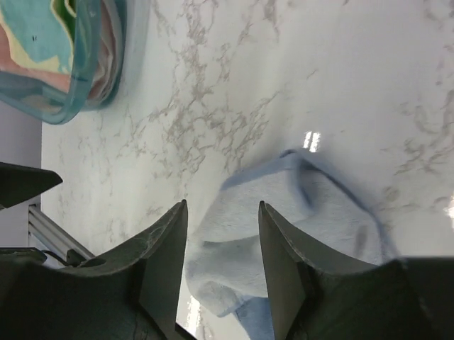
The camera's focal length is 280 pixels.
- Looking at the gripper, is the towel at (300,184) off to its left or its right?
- Right
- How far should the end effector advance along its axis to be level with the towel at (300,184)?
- 6.2 centimetres
